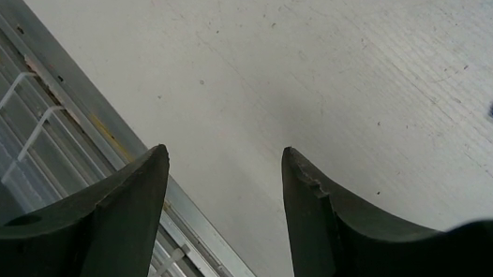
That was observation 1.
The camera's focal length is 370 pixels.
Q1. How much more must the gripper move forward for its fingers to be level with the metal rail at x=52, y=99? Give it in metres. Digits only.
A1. 0.14

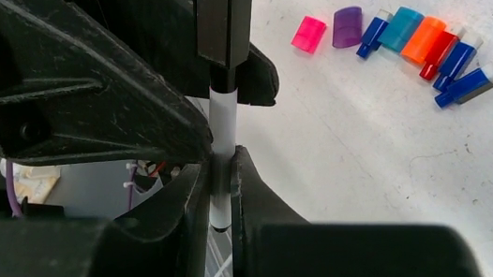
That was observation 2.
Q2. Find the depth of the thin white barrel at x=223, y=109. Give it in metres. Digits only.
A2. 0.12

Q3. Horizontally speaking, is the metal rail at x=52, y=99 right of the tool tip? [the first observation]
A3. nope

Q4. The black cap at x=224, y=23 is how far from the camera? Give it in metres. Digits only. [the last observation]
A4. 0.10

